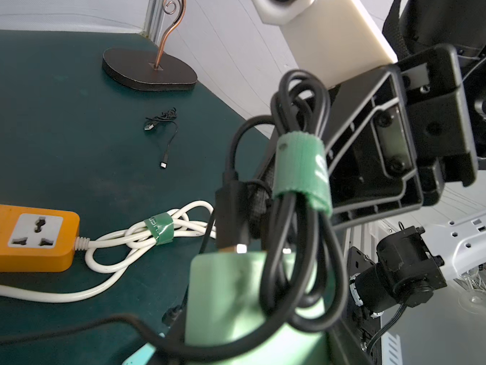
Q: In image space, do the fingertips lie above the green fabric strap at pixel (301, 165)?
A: No
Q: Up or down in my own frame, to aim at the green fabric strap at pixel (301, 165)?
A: Up
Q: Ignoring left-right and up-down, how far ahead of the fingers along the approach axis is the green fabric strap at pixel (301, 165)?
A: 6 millimeters
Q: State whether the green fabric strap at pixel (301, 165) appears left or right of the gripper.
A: Right
